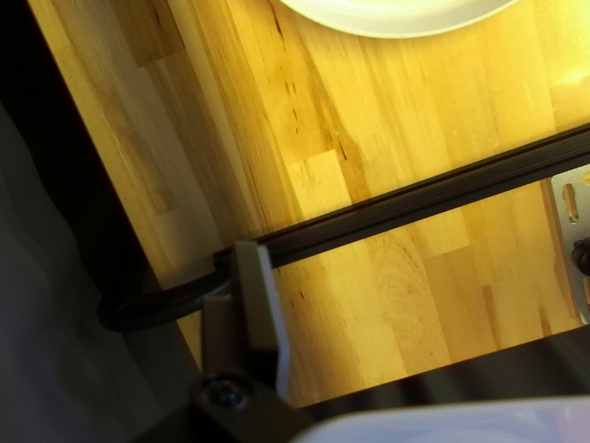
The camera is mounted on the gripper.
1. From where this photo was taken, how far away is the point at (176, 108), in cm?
44.7cm.
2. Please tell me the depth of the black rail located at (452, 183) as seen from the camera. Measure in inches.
19.0in.
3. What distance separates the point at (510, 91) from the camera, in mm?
469mm.
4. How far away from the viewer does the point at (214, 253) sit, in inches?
19.1in.
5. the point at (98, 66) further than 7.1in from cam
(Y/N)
Y.
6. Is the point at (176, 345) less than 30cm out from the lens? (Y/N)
N.
